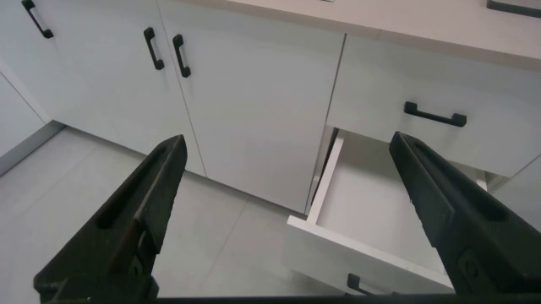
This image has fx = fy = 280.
Which is more close to camera, point <225, 37> or point <495, 274>?
(A) point <225, 37>
(B) point <495, 274>
(B) point <495, 274>
whats closer to the camera point <397, 118> or point <55, 100>
(A) point <397, 118>
(B) point <55, 100>
(A) point <397, 118>
Tell me which of point <106, 185> and point <463, 204> is more distant from the lens.
(A) point <106, 185>
(B) point <463, 204>
(A) point <106, 185>
If I'm looking through this camera, how far away is point <248, 190>?
(A) 1.49 m
(B) 0.99 m
(B) 0.99 m
Any idea how far point <397, 118> is from point <55, 100>?
(A) 0.52 m
(B) 0.78 m
(C) 1.18 m
(C) 1.18 m
